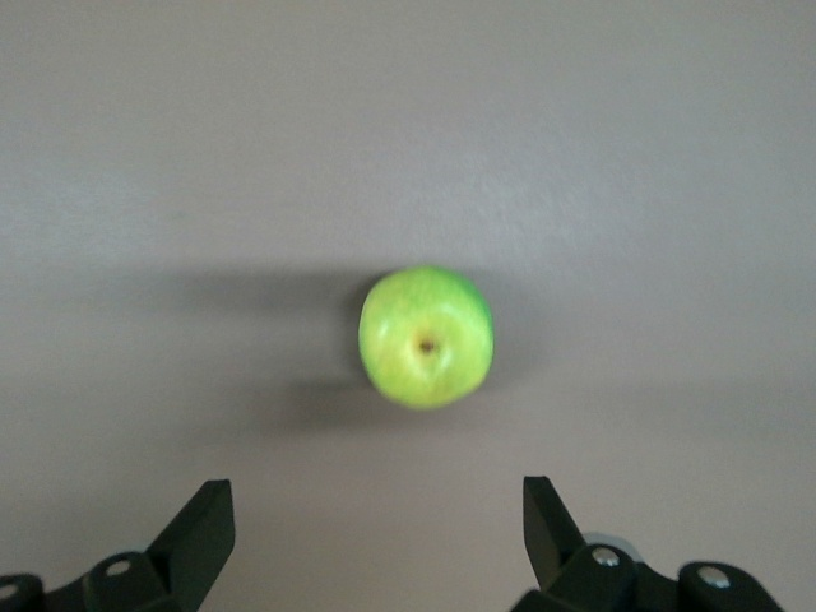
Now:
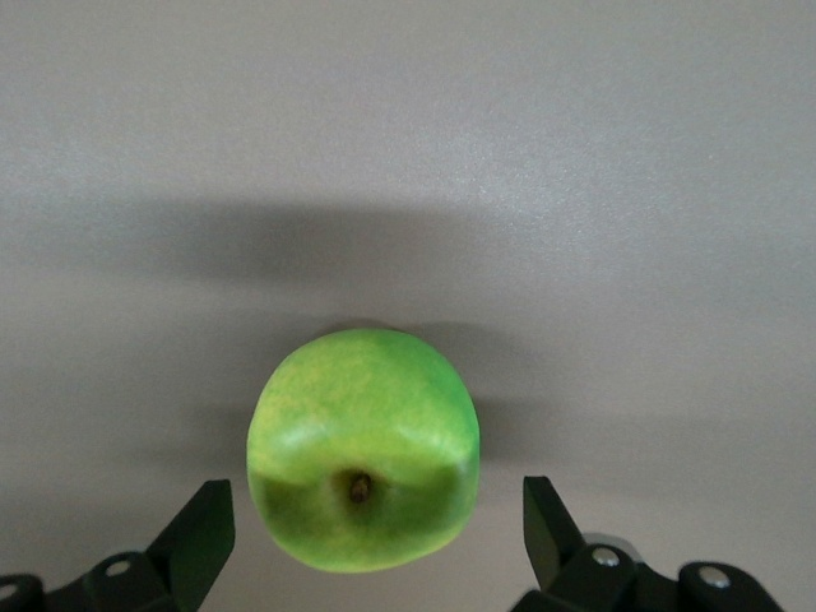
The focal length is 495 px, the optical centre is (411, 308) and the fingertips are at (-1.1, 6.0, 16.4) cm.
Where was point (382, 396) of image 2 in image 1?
[438, 290]
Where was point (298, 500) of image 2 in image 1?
[394, 351]
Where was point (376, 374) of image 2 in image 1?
[433, 280]
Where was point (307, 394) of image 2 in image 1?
[396, 293]
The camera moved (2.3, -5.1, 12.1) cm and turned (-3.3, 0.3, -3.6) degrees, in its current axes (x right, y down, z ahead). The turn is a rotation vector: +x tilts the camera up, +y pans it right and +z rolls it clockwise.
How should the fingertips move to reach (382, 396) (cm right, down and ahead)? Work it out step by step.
Same point in image 1: (438, 290)
Lens distortion: small
Without the rotation = (438, 290) rotated by (3.3, -0.3, 3.6) degrees = (437, 263)
Disparity in y = 263 - 396 = -133 px
Pixels from centre = 263 - 308 = -45 px
Depth = (focal length × move down - pixels from centre × move ahead) / disparity = (495 × (-5.1) - (-45) × 12.1) / (-133) = (-2524.5 - (-544.5)) / (-133) = -1980 / (-133) = 14.9 cm
Right of the camera = (x - centre x) × depth / focal length = (382 - 411) × 14.9 / 495 = -0.9 cm
Down from the camera = (y - centre y) × depth / focal length = (396 - 308) × 14.9 / 495 = 2.6 cm
From the fingertips = (right, down, depth) - fingertips = (-0.9, 2.6, 14.9) - (-1.1, 6.0, 16.4) = (0.2, -3.4, -1.5) cm
Between the fingers? no
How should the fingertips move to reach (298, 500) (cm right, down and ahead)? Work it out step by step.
Same point in image 1: (394, 351)
Lens distortion: small
Without the rotation = (394, 351) rotated by (3.3, -0.3, 3.6) degrees = (390, 321)
Disparity in y = 321 - 500 = -179 px
Pixels from centre = 321 - 308 = 13 px
Depth = (focal length × move down - pixels from centre × move ahead) / disparity = (495 × (-5.1) - 13 × 12.1) / (-179) = (-2524.5 - 157.3) / (-179) = -2681.8 / (-179) = 15.0 cm
Right of the camera = (x - centre x) × depth / focal length = (298 - 411) × 15.0 / 495 = -3.4 cm
Down from the camera = (y - centre y) × depth / focal length = (500 - 308) × 15.0 / 495 = 5.8 cm
From the fingertips = (right, down, depth) - fingertips = (-3.4, 5.8, 15.0) - (-1.1, 6.0, 16.4) = (-2.3, -0.2, -1.4) cm
Between the fingers? maybe
